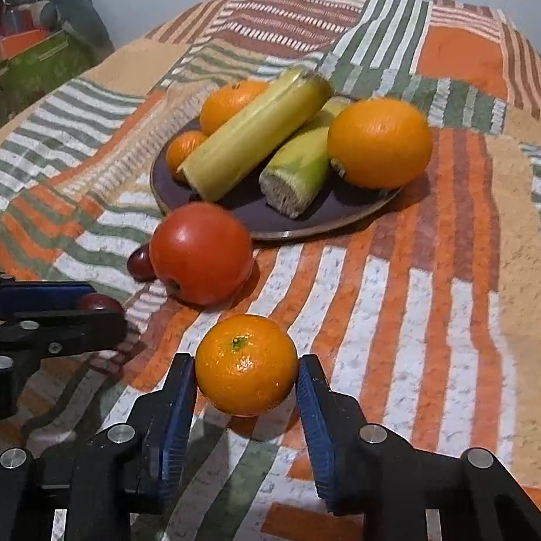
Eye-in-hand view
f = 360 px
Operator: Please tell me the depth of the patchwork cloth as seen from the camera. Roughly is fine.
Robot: 16 centimetres
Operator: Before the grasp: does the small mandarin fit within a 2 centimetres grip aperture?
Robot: nope
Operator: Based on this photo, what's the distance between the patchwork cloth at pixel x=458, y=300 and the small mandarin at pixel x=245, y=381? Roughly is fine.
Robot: 12 centimetres
